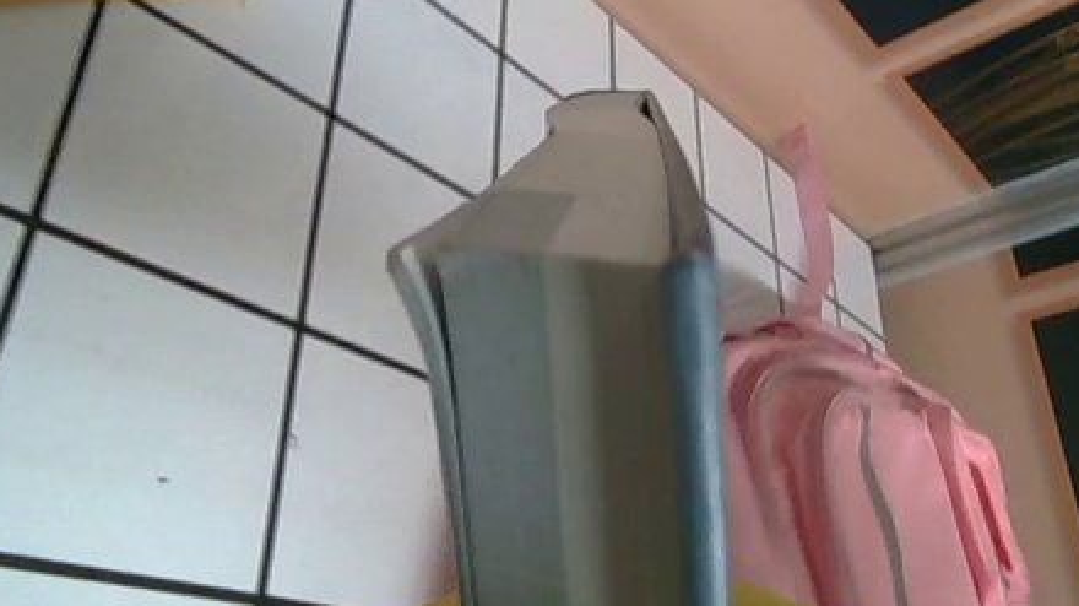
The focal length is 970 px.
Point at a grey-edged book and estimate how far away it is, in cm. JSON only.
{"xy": [562, 295], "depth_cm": 4.7}
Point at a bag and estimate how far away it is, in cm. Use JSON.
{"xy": [869, 499], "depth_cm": 44.8}
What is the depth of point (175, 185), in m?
0.343
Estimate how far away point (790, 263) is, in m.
0.758
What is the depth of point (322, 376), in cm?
36.9
